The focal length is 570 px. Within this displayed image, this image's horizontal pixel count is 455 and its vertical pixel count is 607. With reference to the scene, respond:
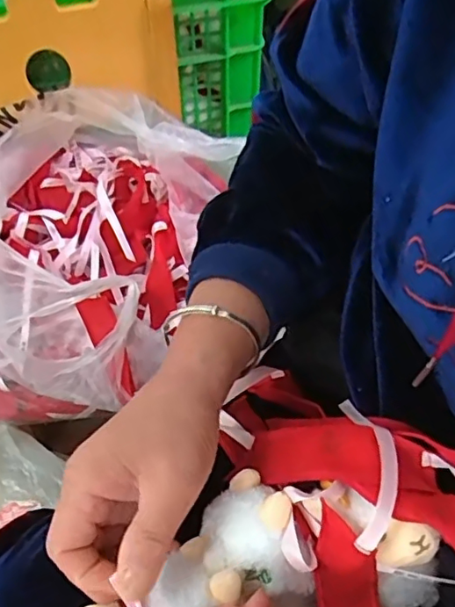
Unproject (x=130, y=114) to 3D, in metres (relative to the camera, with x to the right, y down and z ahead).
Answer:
(-0.104, -0.193, 0.632)

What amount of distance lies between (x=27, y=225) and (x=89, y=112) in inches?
5.54

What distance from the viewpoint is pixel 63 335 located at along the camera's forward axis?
640 millimetres

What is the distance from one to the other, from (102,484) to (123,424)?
0.034 m

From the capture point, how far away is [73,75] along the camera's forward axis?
686 mm

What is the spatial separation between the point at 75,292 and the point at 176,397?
30.0cm

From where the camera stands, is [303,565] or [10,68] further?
[10,68]

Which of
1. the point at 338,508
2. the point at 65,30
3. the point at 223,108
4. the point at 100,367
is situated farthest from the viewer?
the point at 223,108

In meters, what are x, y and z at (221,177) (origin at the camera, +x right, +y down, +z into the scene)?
(-0.008, -0.134, 0.661)

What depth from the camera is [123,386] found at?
1.954 feet

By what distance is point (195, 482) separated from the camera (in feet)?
0.928

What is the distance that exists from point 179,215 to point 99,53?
214 millimetres

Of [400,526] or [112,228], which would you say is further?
[112,228]

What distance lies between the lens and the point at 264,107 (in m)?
0.417

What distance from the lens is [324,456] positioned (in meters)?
0.306

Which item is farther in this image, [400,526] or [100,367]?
[100,367]

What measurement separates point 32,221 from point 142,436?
0.446 meters

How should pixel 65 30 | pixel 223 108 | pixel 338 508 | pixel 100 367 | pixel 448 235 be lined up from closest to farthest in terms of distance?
pixel 448 235 → pixel 338 508 → pixel 100 367 → pixel 65 30 → pixel 223 108

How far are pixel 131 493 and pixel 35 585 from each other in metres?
0.088

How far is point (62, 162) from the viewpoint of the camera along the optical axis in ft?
2.357

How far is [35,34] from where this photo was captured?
643 mm

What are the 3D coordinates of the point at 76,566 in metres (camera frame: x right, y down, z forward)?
(-0.078, 0.135, 0.273)

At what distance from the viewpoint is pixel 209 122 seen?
823 millimetres
